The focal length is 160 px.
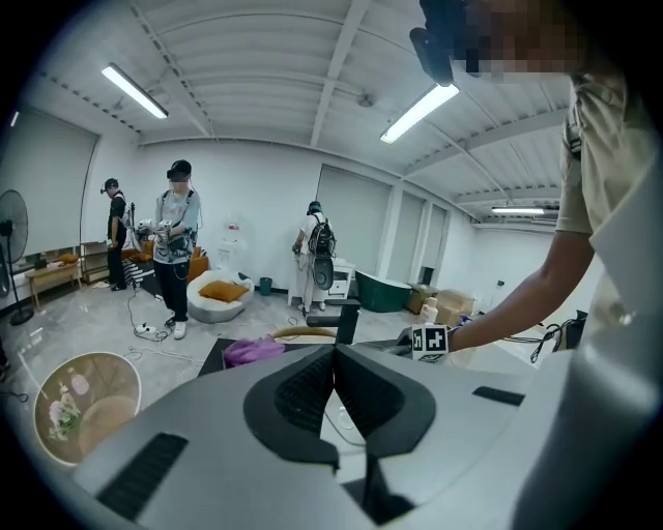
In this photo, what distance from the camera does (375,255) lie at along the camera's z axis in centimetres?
327.7

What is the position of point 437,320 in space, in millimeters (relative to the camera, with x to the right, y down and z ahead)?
(1798, 900, 2235)

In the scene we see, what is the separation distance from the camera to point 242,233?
239.2 centimetres

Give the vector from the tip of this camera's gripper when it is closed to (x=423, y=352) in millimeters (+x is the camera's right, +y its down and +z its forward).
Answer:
(192, 131, 171)

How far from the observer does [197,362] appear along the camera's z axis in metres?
0.96

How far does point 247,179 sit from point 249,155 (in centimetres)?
46.0

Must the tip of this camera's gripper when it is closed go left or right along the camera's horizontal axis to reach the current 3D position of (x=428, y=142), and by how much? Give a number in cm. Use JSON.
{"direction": "right", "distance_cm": 147.3}

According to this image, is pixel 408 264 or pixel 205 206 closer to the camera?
pixel 205 206

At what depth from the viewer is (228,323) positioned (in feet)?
5.30

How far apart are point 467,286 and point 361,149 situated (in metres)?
4.97

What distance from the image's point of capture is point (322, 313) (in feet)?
7.86

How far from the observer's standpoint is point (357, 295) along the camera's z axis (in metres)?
2.96

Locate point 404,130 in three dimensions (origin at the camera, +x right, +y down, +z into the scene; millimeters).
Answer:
(860, -1570, 1363)

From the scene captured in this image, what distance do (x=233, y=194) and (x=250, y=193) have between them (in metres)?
0.30

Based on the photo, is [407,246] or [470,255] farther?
[470,255]

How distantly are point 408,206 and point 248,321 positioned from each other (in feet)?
12.38

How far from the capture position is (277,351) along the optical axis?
0.40m

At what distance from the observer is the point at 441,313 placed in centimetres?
219.1

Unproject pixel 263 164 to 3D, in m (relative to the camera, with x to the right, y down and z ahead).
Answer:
(-1.172, -1.821, 2.356)

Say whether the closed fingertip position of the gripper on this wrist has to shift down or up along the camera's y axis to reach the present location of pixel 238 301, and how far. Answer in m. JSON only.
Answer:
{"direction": "down", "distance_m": 0.380}

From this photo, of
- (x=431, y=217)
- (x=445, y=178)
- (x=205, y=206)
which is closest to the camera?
(x=205, y=206)

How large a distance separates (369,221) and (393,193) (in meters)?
0.84

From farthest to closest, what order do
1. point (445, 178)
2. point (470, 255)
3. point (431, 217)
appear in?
point (470, 255) → point (431, 217) → point (445, 178)

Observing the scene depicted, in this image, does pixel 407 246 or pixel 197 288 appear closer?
pixel 197 288

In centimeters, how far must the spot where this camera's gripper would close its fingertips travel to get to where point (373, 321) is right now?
254.6

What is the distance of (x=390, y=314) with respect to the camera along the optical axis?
2757mm

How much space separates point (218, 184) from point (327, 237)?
2.21m
